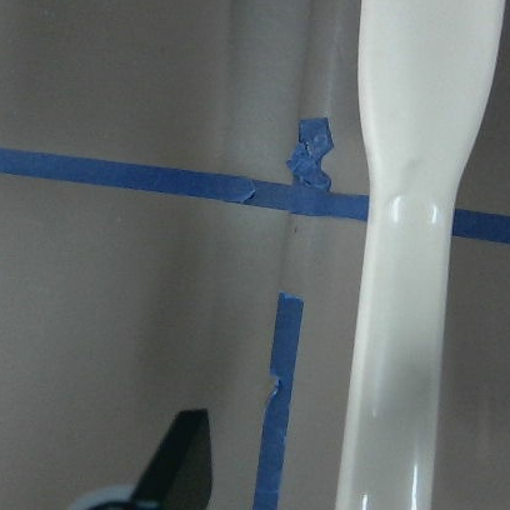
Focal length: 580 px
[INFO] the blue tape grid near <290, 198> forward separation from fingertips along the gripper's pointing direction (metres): 0.063
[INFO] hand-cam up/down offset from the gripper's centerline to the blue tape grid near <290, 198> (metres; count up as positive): 0.055
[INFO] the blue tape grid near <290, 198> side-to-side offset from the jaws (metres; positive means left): 0.030
